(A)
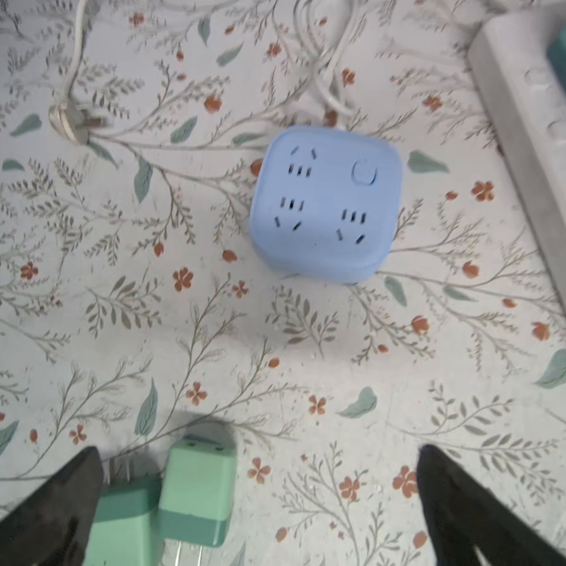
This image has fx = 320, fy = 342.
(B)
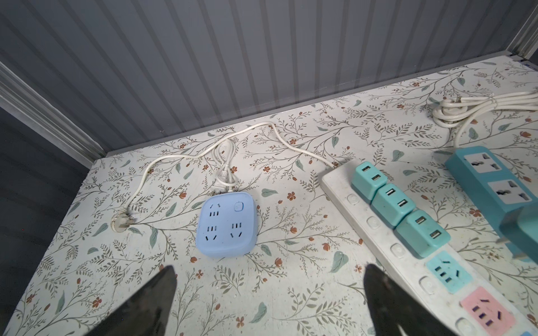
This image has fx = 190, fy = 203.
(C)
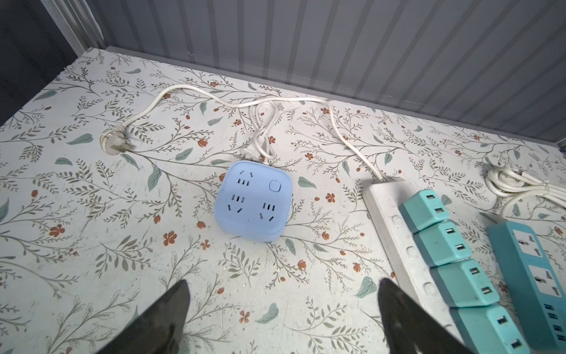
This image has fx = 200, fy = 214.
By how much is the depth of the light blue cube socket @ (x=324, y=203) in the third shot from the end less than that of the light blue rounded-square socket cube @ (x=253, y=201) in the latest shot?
1.9 inches
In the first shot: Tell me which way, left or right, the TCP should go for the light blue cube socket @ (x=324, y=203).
right
